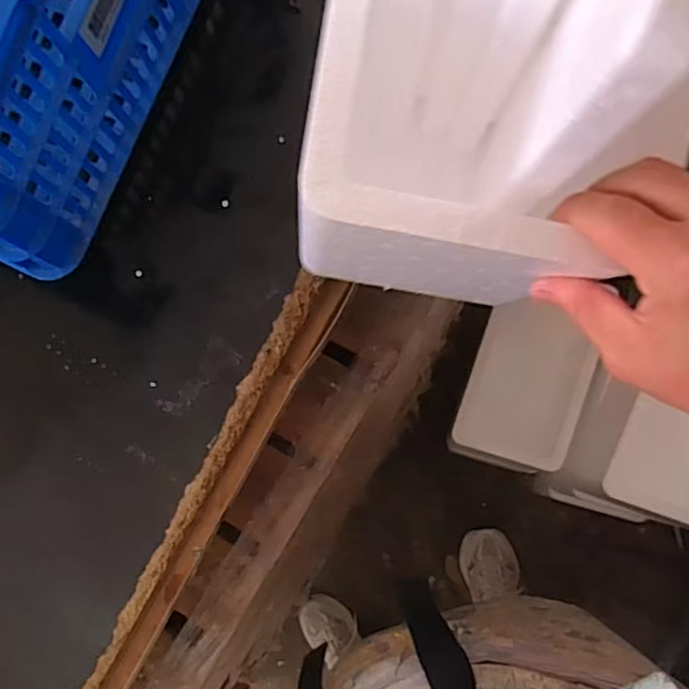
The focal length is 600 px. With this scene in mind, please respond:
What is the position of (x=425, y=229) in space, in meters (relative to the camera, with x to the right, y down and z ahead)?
(0.034, -0.048, 0.289)

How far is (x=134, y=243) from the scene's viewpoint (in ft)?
1.76

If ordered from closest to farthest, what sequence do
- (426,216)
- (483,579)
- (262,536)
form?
(426,216), (262,536), (483,579)

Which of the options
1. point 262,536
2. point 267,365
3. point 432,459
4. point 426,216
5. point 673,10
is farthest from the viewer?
point 432,459

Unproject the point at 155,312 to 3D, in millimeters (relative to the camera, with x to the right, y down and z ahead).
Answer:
(-172, -26, 535)

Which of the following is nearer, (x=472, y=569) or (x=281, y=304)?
(x=281, y=304)

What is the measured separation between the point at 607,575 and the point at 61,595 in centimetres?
111.1

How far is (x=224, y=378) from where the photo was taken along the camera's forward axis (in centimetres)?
50.3

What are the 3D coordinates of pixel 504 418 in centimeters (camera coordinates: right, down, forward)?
(23.4, 11.9, 92.2)

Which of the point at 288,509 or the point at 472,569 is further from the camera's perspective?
the point at 472,569

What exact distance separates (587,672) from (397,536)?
0.87 metres

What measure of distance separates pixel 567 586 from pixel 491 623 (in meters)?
0.63

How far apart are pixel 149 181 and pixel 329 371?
25.8 cm

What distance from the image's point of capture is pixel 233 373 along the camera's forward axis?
1.654 ft

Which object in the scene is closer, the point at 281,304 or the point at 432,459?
the point at 281,304

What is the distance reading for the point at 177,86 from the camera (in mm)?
590

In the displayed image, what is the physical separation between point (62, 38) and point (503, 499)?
106.9cm

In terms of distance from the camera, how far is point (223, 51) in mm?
645

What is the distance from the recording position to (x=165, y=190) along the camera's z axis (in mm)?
644

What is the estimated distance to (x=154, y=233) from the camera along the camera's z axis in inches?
21.06

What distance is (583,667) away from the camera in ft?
1.32

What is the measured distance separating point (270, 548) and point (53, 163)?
1.328 ft

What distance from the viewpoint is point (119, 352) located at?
0.53 m
